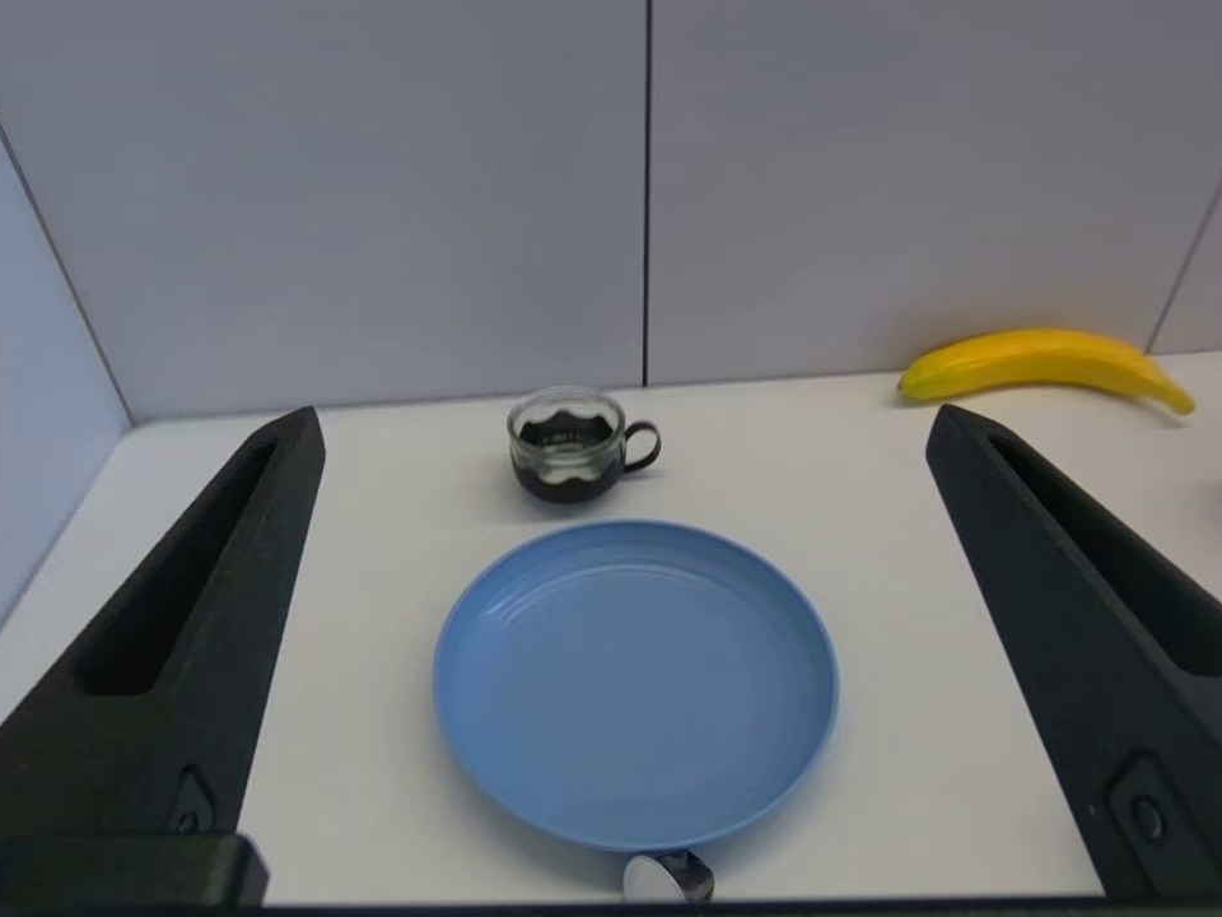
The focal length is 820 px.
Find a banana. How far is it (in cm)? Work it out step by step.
Location: (1029, 354)
Opposite edges: (915, 360), (1163, 374)
Apparent span = √((1163 − 915)² + (374 − 360)²) = 248 px
Actual span ≈ 17.6 cm
Distance = focal length × actual span ÷ apparent span = 820 × 17.6 ÷ 248 = 58.2 cm
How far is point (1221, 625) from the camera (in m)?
0.08
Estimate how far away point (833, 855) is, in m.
0.35
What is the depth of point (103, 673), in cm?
7.6
